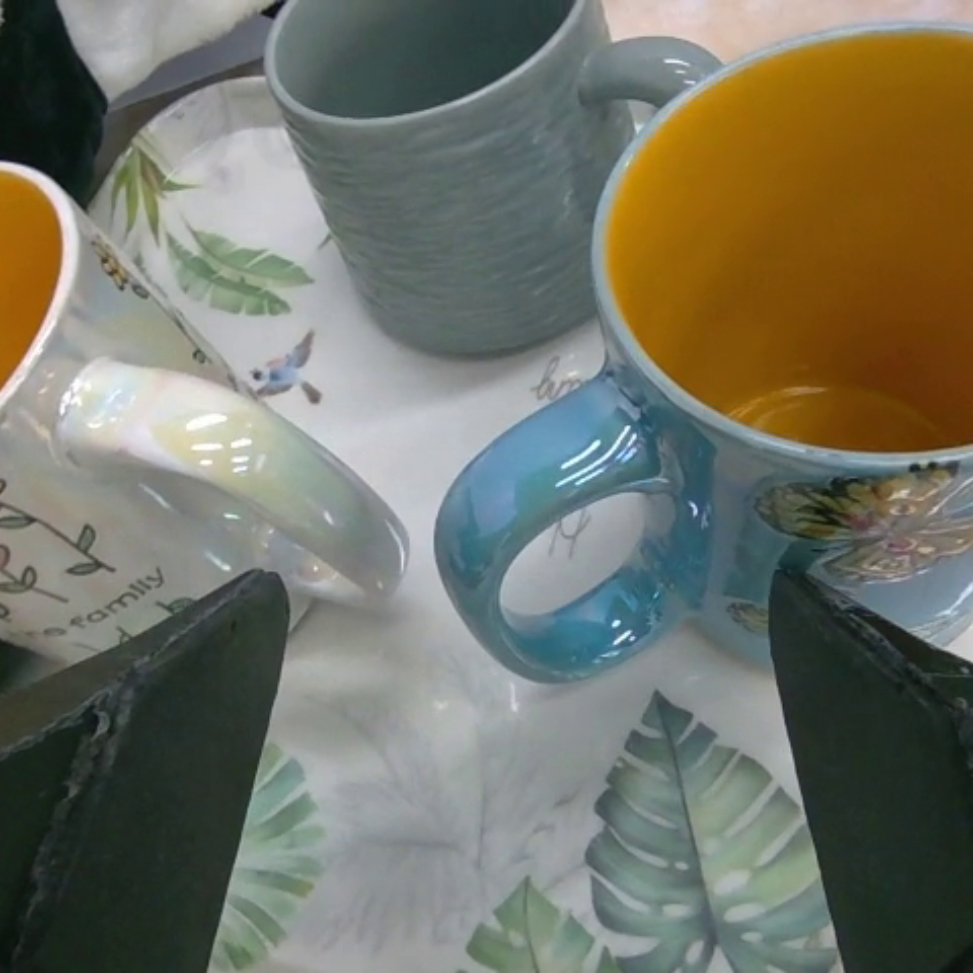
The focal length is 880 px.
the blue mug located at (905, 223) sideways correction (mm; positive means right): +75
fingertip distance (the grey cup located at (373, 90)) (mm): 200
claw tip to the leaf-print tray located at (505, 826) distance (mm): 91
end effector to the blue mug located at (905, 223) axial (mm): 68
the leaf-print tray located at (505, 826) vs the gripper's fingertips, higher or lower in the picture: lower
